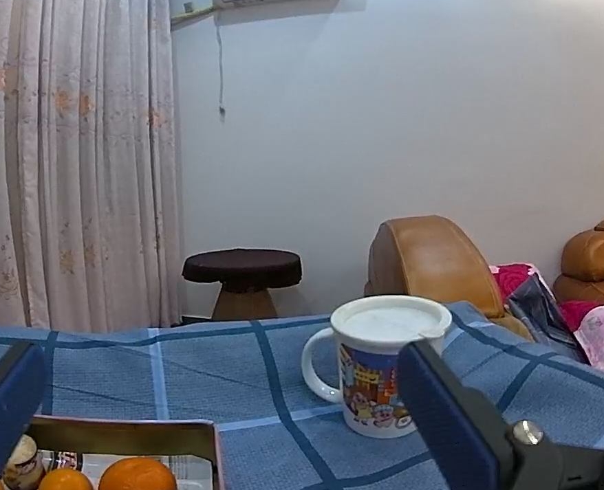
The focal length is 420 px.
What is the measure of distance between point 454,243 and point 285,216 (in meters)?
1.41

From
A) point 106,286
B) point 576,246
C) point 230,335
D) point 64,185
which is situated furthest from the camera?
point 576,246

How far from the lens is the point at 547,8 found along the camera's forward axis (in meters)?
2.07

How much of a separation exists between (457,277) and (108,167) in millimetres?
1673

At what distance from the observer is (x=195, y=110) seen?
2555 millimetres

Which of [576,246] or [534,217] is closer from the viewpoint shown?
[576,246]

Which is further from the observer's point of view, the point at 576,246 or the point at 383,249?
the point at 576,246

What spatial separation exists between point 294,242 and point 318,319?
2.16 metres

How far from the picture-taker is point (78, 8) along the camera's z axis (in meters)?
1.49

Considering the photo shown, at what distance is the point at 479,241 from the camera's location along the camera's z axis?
2397 mm

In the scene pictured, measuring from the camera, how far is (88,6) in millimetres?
1583

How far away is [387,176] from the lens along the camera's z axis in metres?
2.44

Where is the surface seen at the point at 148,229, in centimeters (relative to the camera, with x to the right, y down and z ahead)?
(-85.3, -8.2, 225.1)

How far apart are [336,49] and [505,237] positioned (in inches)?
59.93

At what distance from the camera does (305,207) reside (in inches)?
100.79

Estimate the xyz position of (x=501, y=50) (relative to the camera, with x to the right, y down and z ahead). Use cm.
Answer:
(128.1, -113.9, 218.0)

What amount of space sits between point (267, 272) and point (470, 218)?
1.26 m

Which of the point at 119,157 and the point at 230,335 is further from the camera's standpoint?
the point at 119,157

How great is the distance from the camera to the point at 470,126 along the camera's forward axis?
2.30m

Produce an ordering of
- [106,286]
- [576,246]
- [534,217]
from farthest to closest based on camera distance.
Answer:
[534,217] > [576,246] > [106,286]

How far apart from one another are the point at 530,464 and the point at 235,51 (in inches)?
108.02

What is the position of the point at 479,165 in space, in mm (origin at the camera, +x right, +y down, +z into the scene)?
(1072, -451, 2329)

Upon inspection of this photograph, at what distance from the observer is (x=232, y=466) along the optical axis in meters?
0.28
